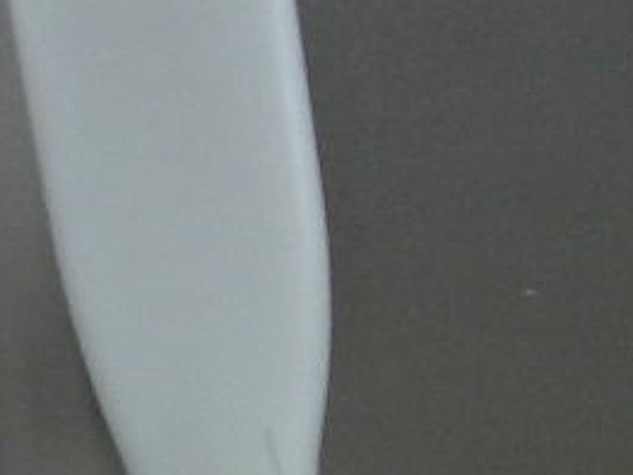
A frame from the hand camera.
what depth is the surface at (381, 225) at Answer: 20.6 centimetres.
If I'm looking through this camera, how far away is the surface at (347, 27)? Answer: 20.5 centimetres.
What is the depth value of the surface at (338, 34)? Answer: 20.5 centimetres.
how far the surface at (338, 34) from the surface at (381, 225) Answer: 3.5 centimetres.
